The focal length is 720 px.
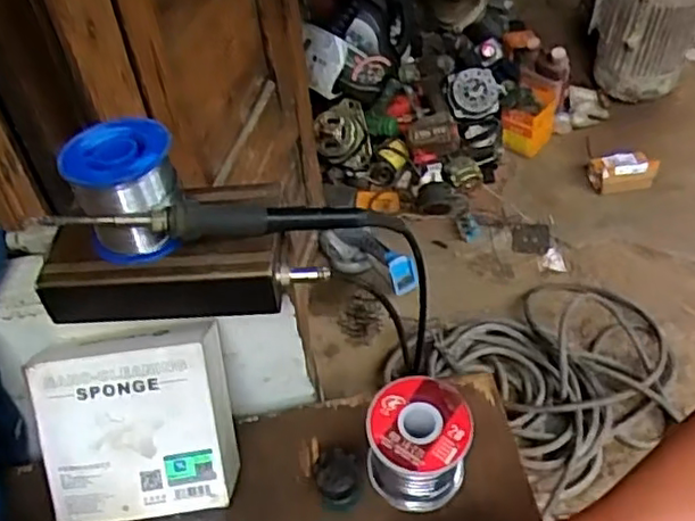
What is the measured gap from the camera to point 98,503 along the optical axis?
417 millimetres

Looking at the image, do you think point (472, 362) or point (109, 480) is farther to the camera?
point (472, 362)

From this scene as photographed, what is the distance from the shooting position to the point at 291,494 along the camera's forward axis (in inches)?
18.13

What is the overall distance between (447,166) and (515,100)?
16.3cm

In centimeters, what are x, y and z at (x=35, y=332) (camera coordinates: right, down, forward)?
(-18.9, 4.4, 43.6)

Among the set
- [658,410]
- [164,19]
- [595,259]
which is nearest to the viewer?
[164,19]

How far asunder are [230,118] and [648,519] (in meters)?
0.671

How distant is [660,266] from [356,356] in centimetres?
55.6

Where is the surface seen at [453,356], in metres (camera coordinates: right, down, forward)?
(0.173, 0.157, 1.178)

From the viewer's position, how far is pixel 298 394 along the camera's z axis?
1.704ft

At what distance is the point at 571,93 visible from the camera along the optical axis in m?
1.275

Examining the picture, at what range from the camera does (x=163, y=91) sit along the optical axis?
0.711 metres

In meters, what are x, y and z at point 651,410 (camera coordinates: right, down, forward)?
(0.484, 0.238, 1.146)

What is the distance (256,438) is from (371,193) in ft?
2.755

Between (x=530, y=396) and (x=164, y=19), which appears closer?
(x=164, y=19)

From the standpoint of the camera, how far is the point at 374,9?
1.061 meters

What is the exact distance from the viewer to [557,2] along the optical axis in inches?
48.91

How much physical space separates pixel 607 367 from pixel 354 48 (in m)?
0.652

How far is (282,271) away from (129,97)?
0.314 metres

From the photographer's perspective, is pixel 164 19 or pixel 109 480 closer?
pixel 109 480

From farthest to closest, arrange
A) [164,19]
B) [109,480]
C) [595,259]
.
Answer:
[595,259] > [164,19] > [109,480]

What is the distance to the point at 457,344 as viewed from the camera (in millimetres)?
1180

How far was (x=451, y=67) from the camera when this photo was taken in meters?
1.192
